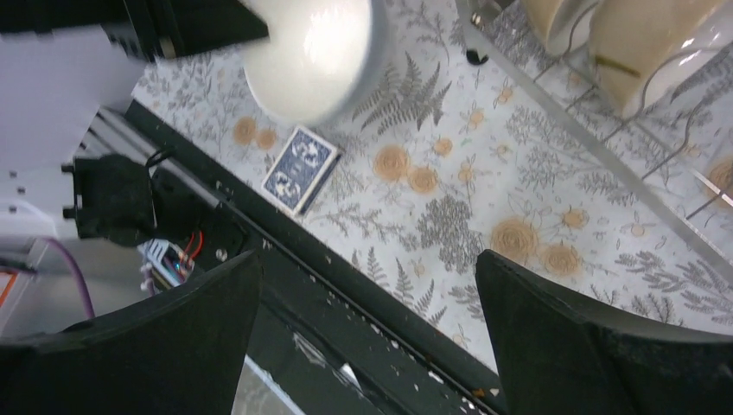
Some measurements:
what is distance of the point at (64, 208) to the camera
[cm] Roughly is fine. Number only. 35
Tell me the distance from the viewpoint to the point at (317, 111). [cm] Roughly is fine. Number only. 26
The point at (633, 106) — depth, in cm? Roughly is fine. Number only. 24
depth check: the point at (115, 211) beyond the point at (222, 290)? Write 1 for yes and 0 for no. 1
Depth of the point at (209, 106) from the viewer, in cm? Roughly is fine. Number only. 52
